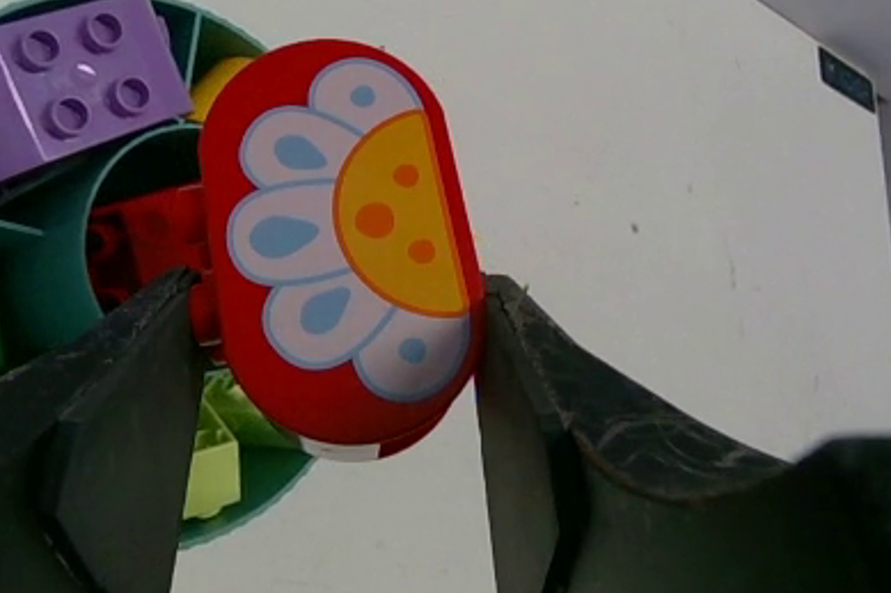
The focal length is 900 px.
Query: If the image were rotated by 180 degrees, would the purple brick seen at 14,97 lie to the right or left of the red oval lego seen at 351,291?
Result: right
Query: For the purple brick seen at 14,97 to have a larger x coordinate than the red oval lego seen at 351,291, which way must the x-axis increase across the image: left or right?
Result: left
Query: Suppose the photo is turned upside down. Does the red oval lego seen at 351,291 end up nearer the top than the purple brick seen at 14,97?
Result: yes
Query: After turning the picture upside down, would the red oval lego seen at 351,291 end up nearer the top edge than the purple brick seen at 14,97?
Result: yes
